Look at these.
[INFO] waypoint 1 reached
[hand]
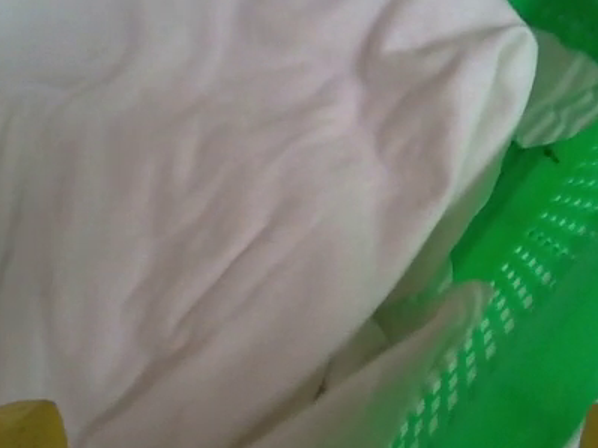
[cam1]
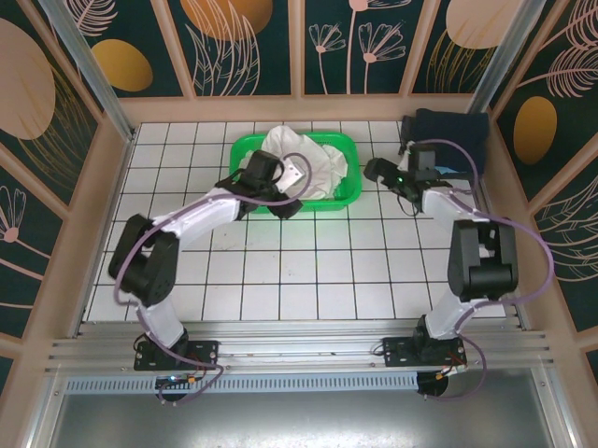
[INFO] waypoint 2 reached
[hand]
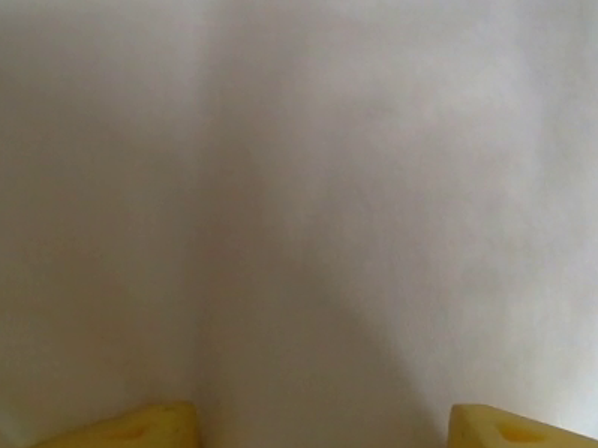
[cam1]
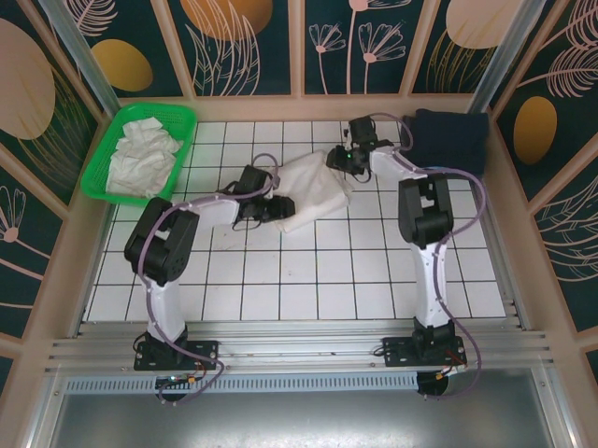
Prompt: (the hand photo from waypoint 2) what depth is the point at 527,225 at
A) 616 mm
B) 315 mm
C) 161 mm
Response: C

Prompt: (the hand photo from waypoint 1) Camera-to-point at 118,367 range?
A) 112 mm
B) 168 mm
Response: B

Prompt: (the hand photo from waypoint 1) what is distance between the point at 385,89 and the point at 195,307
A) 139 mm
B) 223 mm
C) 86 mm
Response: C

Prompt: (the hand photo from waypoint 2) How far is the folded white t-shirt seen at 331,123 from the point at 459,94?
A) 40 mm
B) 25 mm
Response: A

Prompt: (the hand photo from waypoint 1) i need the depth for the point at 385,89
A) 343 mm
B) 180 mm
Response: B

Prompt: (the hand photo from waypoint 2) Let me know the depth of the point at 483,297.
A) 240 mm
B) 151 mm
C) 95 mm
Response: B

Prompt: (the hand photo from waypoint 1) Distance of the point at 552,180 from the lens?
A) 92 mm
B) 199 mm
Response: B

